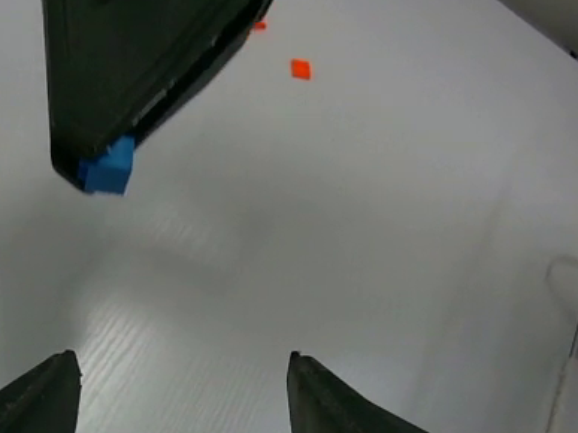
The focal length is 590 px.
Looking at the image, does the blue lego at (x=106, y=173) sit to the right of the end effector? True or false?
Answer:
false
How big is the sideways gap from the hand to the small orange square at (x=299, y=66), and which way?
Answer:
0.087 m right
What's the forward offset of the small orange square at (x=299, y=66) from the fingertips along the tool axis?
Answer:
0.380 m
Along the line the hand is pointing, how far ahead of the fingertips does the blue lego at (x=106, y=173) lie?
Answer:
0.027 m
